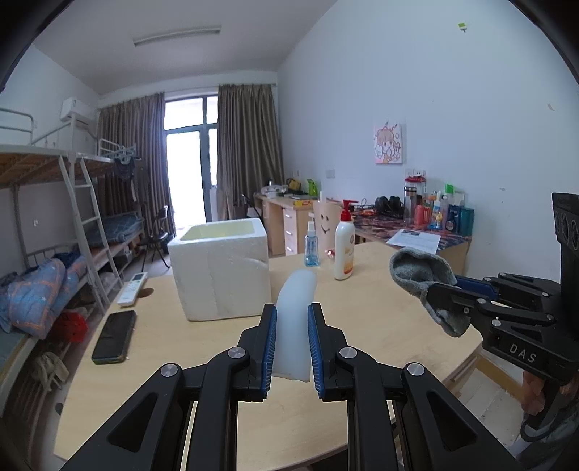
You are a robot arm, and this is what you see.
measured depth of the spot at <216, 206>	3.6 metres
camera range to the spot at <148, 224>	3.1 metres
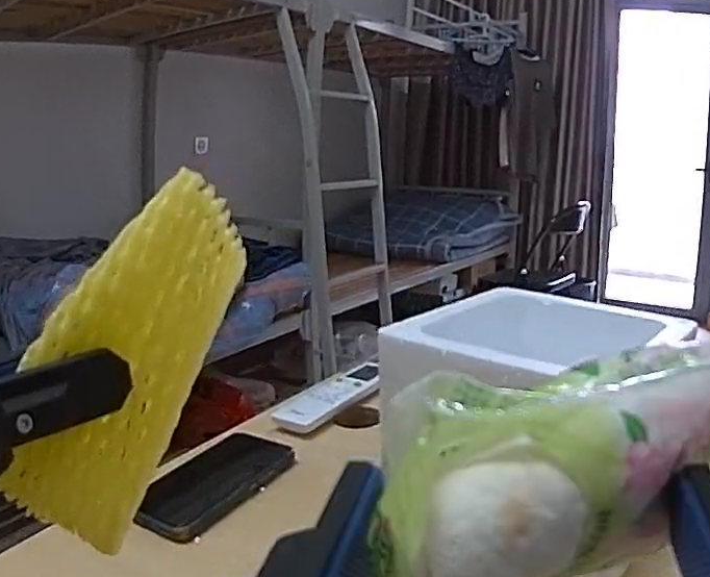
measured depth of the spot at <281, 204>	3.5 metres
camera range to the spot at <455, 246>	3.3 metres
